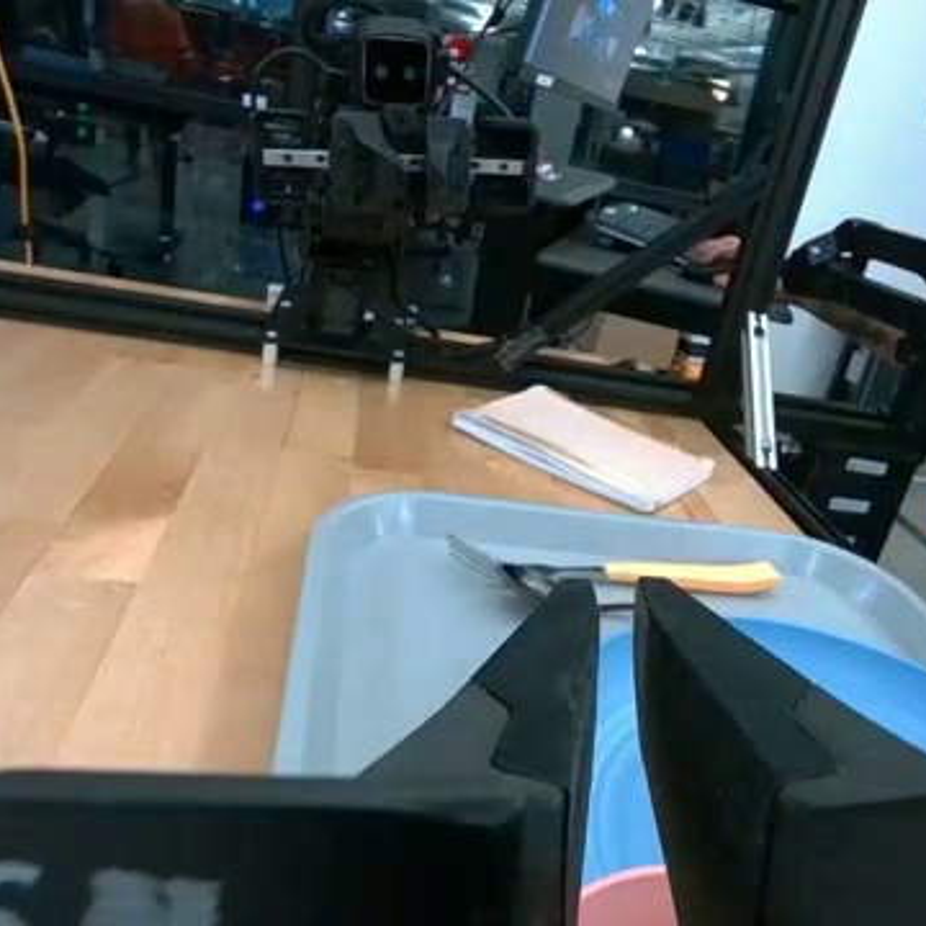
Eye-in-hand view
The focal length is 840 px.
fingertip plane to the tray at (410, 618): 28.3 cm.
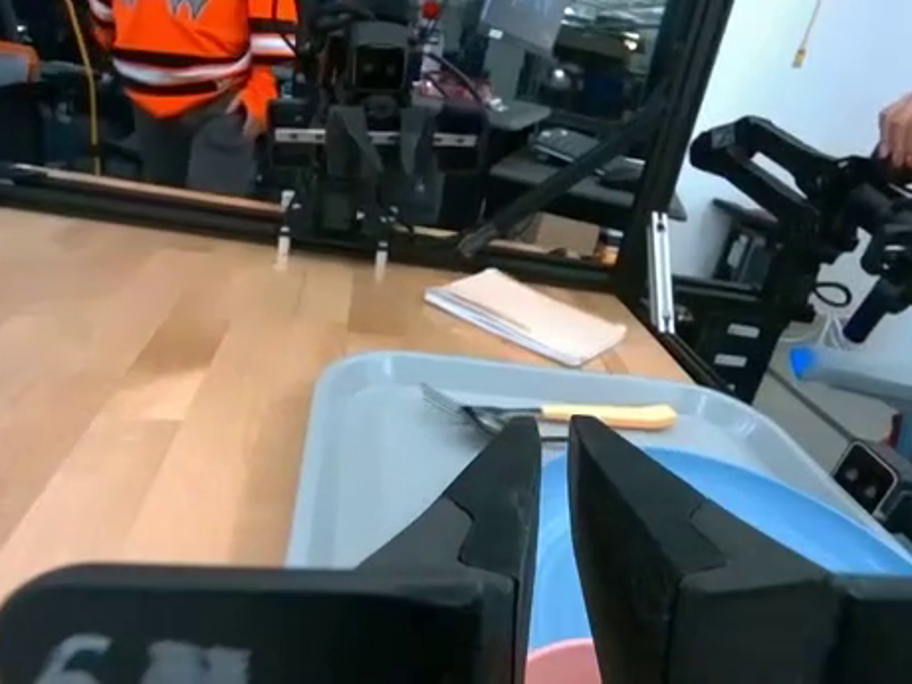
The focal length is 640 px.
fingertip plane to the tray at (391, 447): 28.4 cm.
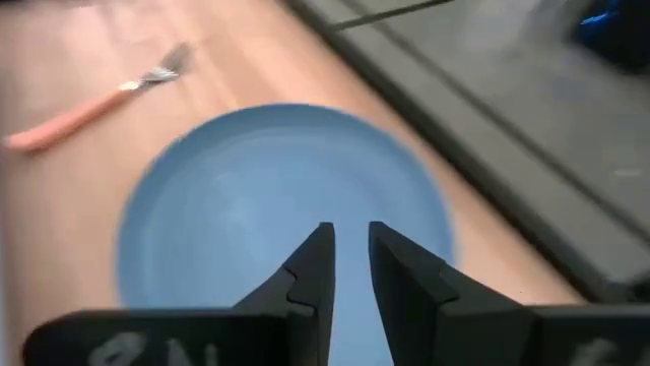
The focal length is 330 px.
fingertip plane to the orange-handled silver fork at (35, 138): 19.0 cm.
